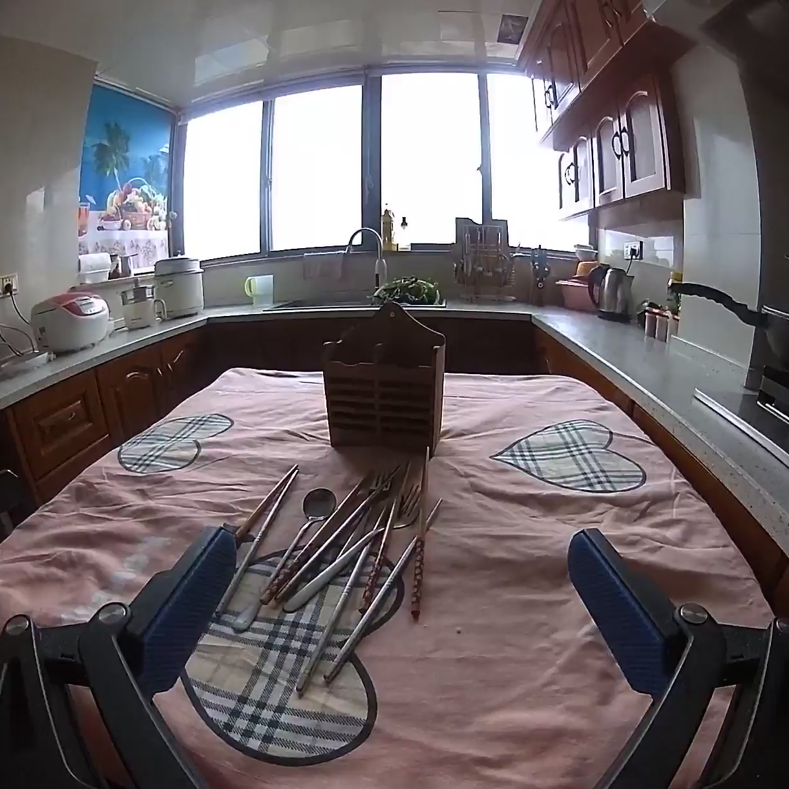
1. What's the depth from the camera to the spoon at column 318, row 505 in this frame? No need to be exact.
39 cm
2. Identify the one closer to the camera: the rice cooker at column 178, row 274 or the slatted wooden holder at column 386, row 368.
the slatted wooden holder
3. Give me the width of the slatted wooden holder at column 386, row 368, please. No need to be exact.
15 cm
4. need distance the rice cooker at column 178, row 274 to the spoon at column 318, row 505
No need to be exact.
174 cm
